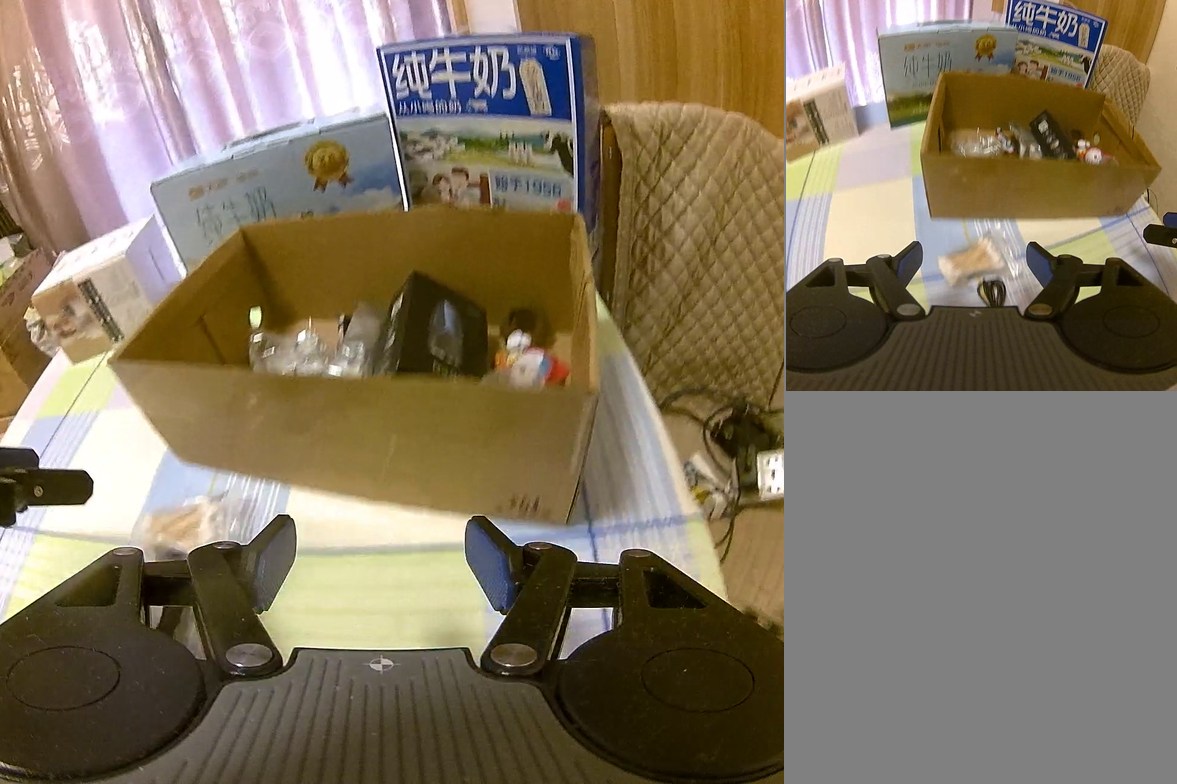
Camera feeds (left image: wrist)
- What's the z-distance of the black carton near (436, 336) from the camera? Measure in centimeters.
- 34.5 cm
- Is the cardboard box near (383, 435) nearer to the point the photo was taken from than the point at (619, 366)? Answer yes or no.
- yes
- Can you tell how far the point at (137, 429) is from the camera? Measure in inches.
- 17.1 in
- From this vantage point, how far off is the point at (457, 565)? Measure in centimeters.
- 28.0 cm
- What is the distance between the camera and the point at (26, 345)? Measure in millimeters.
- 952 mm
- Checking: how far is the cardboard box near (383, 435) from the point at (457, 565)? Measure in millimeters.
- 104 mm
